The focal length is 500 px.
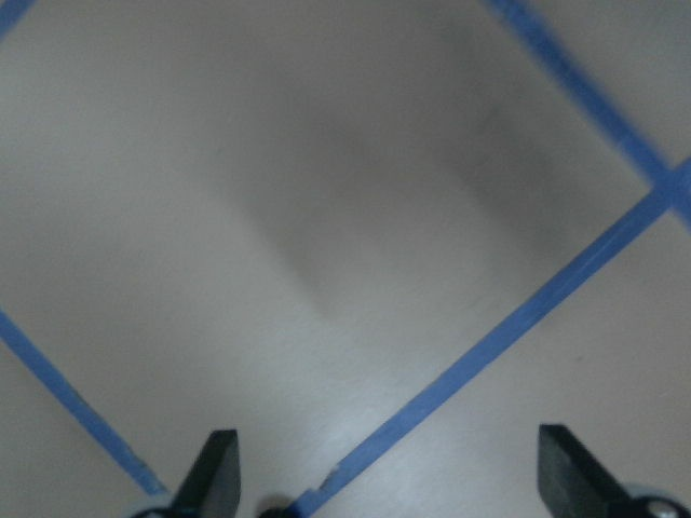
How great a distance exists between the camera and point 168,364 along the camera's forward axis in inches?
8.74

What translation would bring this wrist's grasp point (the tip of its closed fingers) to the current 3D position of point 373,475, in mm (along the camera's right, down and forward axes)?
(-1, 37, 60)

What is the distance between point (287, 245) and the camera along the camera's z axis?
21.2 centimetres

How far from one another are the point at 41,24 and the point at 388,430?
22.7 cm

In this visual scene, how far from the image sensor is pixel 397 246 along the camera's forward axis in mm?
208

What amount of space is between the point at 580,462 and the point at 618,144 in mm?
131

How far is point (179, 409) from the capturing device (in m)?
0.22

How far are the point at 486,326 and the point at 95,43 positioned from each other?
20.1 centimetres

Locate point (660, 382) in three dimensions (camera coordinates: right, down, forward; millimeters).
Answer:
(128, 51, 205)

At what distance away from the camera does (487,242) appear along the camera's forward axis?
0.671 feet

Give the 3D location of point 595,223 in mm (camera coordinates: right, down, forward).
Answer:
(99, -14, 200)

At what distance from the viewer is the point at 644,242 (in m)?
0.20

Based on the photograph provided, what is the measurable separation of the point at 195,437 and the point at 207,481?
0.398 feet

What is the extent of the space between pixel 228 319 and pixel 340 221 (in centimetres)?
6.5

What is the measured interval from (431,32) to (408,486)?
7.46 inches

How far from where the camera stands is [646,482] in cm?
21.0

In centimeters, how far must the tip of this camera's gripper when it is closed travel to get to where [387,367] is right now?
5.5

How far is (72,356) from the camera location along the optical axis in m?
0.23

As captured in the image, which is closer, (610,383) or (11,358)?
(610,383)

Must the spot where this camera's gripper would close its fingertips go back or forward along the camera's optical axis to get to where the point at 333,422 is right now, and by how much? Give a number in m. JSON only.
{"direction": "forward", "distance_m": 0.058}

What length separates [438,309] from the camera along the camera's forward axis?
0.21 m

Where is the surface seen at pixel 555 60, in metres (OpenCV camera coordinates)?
(0.081, -0.077, 0.195)

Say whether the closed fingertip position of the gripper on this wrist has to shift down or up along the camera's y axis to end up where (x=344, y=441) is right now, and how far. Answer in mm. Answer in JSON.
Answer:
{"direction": "down", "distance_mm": 22}

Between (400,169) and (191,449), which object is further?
(191,449)
